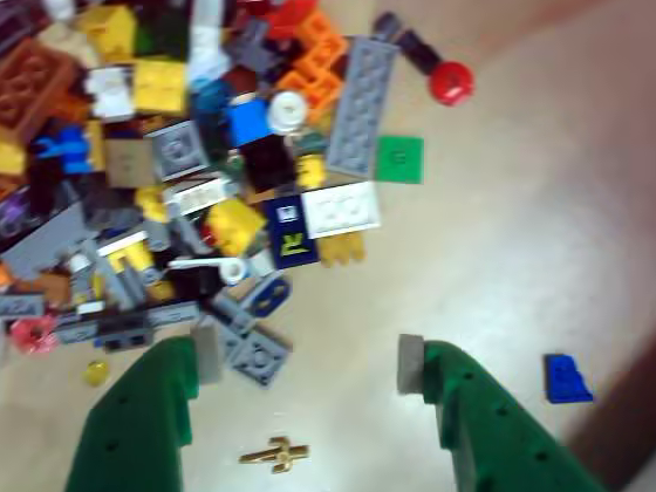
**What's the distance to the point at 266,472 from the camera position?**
Estimated at 189 millimeters.

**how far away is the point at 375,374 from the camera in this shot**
Looks like 191 millimeters.

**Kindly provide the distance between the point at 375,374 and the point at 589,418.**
Close to 104 millimeters.

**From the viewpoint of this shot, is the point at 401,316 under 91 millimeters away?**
nope

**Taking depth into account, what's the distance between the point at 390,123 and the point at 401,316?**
Just about 91 millimeters.

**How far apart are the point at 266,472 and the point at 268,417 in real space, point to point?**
The distance is about 25 millimeters.

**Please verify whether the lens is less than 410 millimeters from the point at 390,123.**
yep

